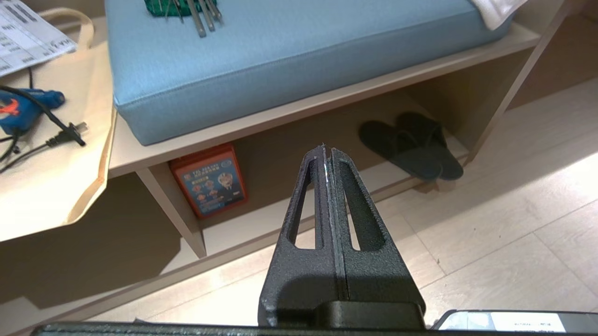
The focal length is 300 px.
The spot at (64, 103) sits 51.7 cm from the camera.
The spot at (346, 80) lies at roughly 52.2 cm from the camera.
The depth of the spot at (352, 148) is 90.1 cm.
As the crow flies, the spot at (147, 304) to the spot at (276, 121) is 56.0 cm.
